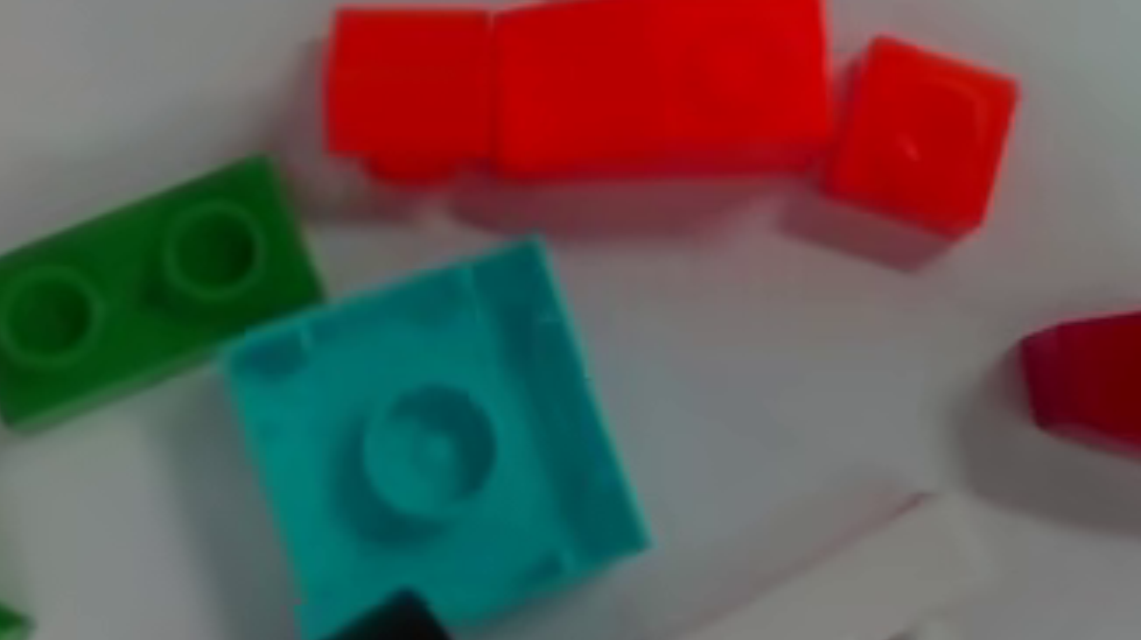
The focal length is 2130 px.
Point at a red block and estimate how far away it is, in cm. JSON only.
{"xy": [929, 117], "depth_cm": 20.8}
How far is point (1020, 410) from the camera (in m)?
0.21
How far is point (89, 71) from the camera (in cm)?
21.0
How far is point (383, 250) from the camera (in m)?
0.21
